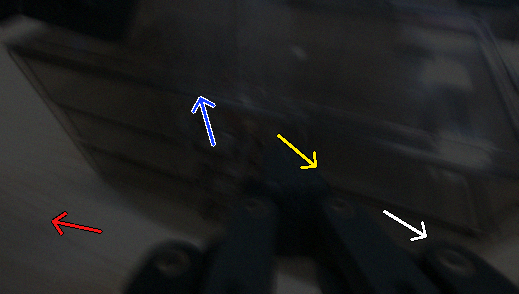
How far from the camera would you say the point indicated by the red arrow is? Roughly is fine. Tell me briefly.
Depth: 7 in.

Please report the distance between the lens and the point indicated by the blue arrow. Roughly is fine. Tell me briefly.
It's about 4 in away.

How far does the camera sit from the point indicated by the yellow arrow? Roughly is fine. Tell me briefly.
Depth: 3 in.

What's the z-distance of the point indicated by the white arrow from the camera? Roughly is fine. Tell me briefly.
Maybe 4 in.

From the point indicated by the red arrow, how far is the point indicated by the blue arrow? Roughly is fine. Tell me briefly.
I'd say 6 in.

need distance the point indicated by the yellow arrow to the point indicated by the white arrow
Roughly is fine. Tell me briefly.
Approximately 2 in.

